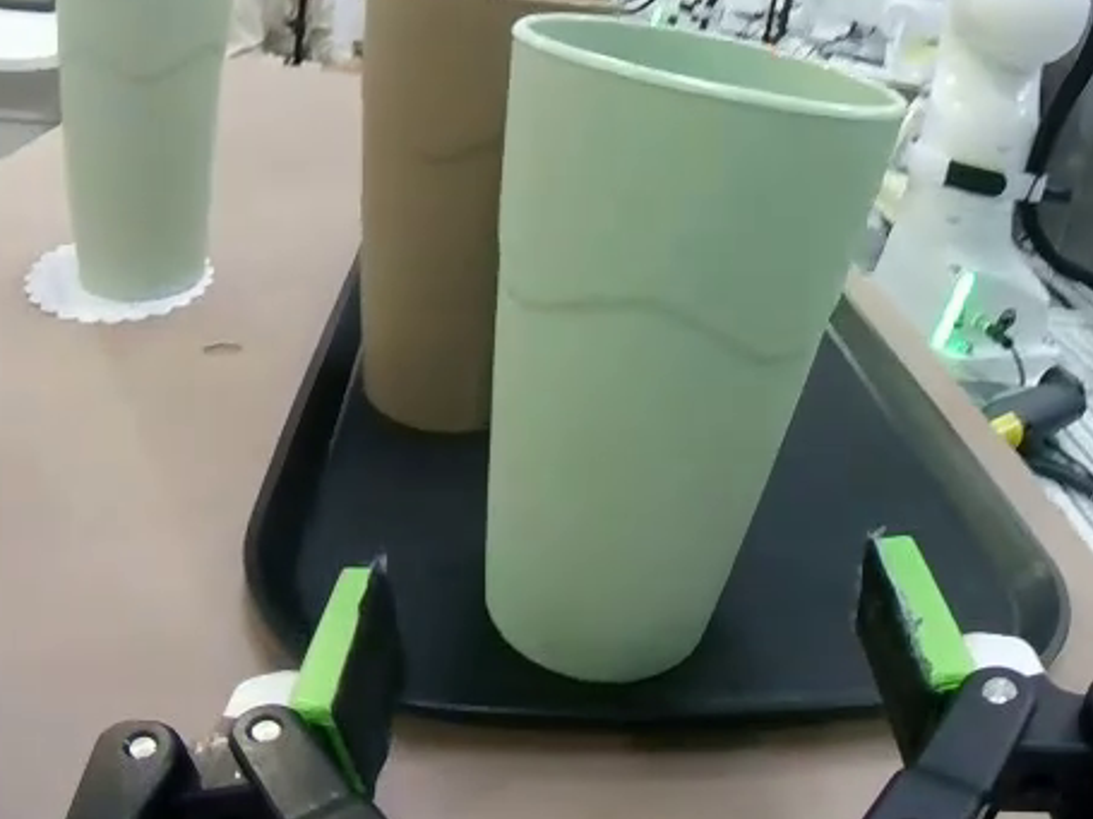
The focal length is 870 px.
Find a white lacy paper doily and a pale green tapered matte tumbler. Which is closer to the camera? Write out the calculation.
White lacy paper doily: pixel (56, 289), depth ≈ 34.2 cm
Pale green tapered matte tumbler: pixel (690, 176), depth ≈ 14.4 cm
Depths: 14.4 < 34.2
Closer to the camera: pale green tapered matte tumbler
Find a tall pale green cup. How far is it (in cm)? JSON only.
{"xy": [145, 1], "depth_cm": 28.7}
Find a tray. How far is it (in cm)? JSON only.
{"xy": [359, 486], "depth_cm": 26.3}
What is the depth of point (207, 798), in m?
0.08
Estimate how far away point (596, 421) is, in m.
0.17
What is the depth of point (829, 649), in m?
0.23
